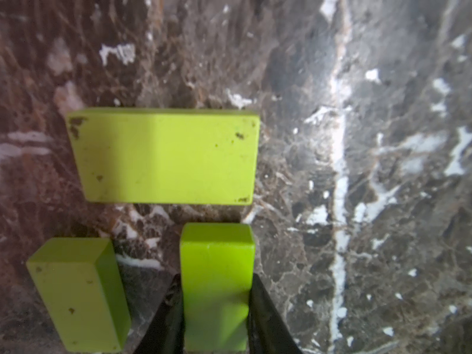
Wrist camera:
Please state the horizontal and vertical adjustment that aligns the gripper's axis with the lime green block at pixel (216, 276).
Answer:
left 0.1 cm, up 1.9 cm
I want to point straight at the wider flat green block at pixel (163, 155). In my camera view, up or down?
[A] down [B] up
Answer:
B
Q: lateral offset of the wider flat green block at pixel (163, 155) from the end effector's fingertips.
Answer:
left 1.8 cm
